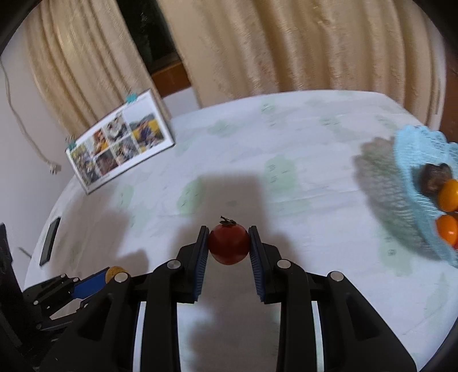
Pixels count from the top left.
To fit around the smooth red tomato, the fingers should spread 2.9 cm.
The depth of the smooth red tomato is 10.7 cm.
